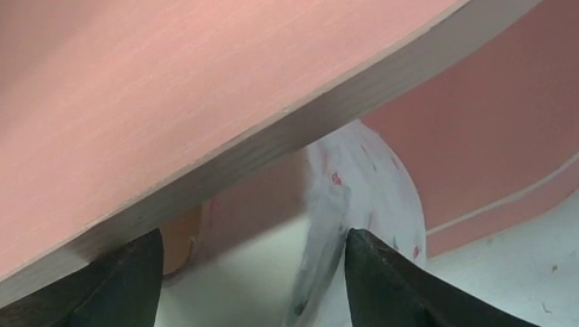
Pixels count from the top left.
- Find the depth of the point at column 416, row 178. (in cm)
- 23.3 cm
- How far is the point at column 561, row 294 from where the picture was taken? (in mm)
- 369 mm
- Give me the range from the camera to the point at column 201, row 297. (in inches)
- 5.3 in
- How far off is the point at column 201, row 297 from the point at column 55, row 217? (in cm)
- 4.9 cm
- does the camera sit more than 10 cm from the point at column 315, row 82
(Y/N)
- N
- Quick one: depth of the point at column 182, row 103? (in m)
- 0.087 m
